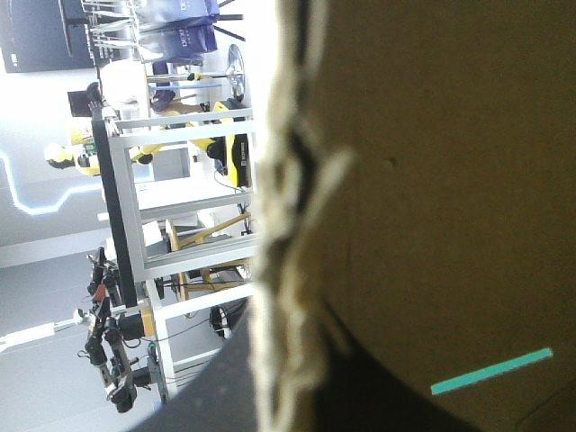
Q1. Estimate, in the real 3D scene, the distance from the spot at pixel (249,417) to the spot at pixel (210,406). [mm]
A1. 7 mm.

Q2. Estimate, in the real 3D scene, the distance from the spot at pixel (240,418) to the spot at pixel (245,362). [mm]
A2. 17 mm.

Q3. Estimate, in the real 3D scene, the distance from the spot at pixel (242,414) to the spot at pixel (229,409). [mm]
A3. 3 mm.

